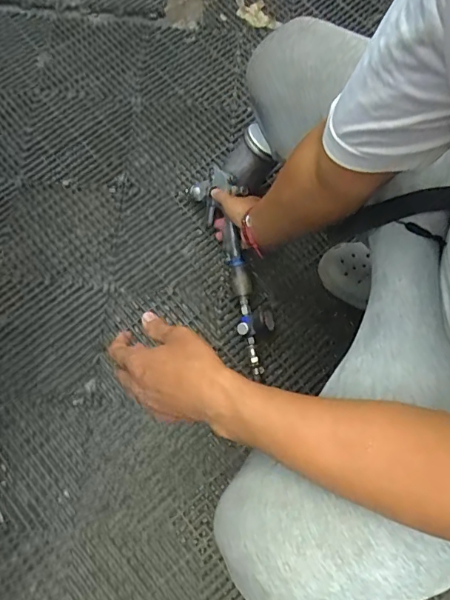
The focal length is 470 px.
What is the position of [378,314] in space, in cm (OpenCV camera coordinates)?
(15.9, 1.5, 48.6)

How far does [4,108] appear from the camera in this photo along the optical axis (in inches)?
37.30

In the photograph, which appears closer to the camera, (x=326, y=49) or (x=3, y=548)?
(x=326, y=49)

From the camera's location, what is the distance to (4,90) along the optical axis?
95.5 cm

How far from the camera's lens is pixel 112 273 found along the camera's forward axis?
2.812 ft

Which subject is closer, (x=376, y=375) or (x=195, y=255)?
(x=376, y=375)

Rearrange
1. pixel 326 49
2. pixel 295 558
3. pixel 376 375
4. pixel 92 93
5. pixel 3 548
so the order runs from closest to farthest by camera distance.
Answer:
pixel 295 558
pixel 376 375
pixel 326 49
pixel 3 548
pixel 92 93

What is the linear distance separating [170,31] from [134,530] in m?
0.977

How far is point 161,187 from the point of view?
2.999 ft

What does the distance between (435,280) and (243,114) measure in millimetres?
613

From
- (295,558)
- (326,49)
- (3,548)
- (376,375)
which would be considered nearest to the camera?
(295,558)

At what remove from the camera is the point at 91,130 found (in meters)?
0.939

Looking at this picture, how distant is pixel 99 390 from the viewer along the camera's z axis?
0.799 m

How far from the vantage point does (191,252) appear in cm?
87.8

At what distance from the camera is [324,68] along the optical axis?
0.512 meters

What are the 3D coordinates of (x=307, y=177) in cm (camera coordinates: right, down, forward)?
(8.7, -13.0, 49.7)

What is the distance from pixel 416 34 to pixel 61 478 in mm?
753

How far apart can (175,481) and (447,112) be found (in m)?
0.643

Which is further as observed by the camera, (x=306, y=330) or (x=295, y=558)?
(x=306, y=330)

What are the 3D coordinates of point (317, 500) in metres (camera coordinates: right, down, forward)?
(0.078, 0.169, 0.395)

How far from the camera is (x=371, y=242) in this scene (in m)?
0.522

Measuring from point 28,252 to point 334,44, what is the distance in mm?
621

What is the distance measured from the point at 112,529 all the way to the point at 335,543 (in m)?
0.476
